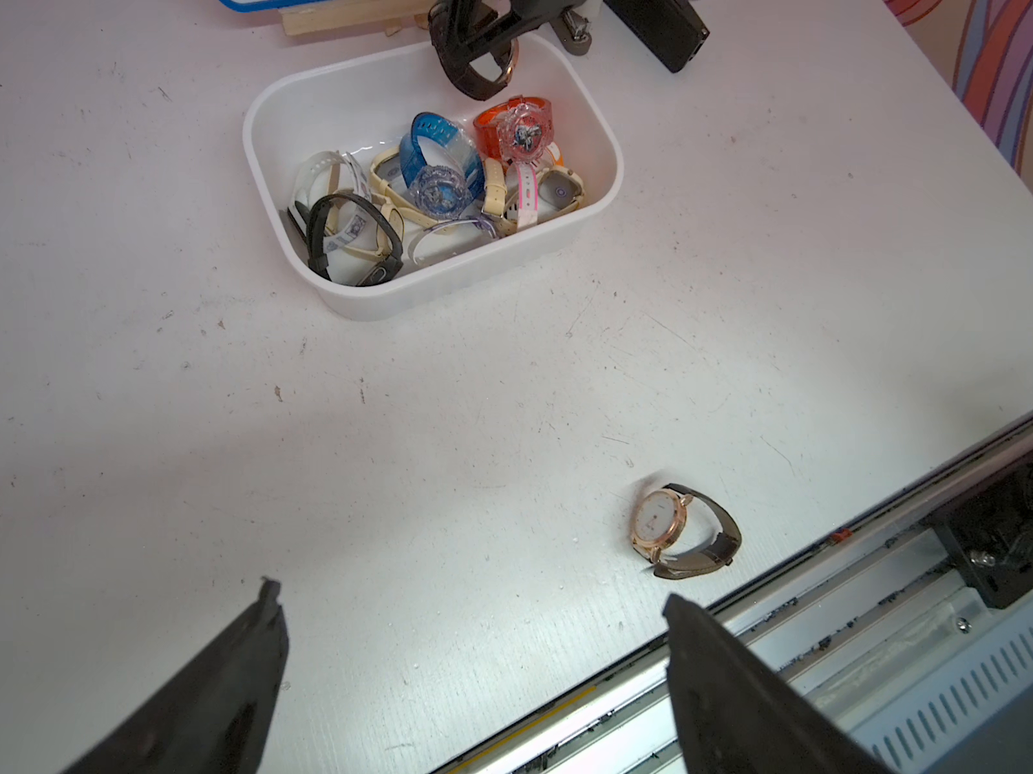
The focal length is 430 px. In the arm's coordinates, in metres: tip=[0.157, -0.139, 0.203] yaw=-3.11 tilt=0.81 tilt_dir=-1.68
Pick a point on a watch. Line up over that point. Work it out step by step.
Watch: at (659, 518)
Where the gripper would land: (426, 569)
Error right in the image ≈ 0.150 m
Error up in the image ≈ 0.027 m
Image right, in the arm's axes = (cos(yaw), sin(yaw)) = (cos(-3.11), sin(-3.11)) = (-1.000, -0.032)
Image up, in the arm's axes = (-sin(yaw), cos(yaw)) = (0.032, -1.000)
Move = error right × image right + error up × image up = 0.150 × (-1.000, -0.032) + 0.027 × (0.032, -1.000) = (-0.149, -0.032) m
Goal = tip + move = (0.157, -0.139) + (-0.149, -0.032) = (0.008, -0.171) m
Length of the move = √((-0.149)² + (-0.032)²) = 0.152 m
Lined up before moving (within 0.02 m)? 0.152 ≥ 0.02, so no
